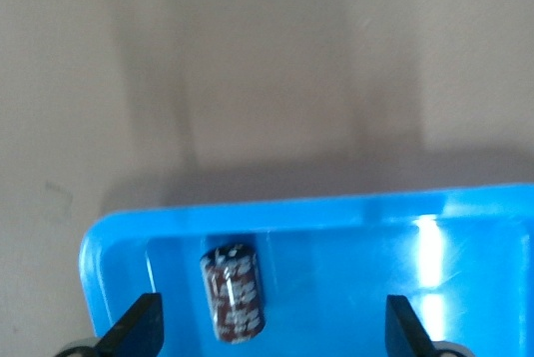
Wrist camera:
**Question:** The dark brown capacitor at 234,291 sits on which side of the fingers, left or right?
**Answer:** Confirmed: left.

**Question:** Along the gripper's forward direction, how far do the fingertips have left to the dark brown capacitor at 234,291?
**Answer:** Roughly 39 millimeters ahead of the tips.

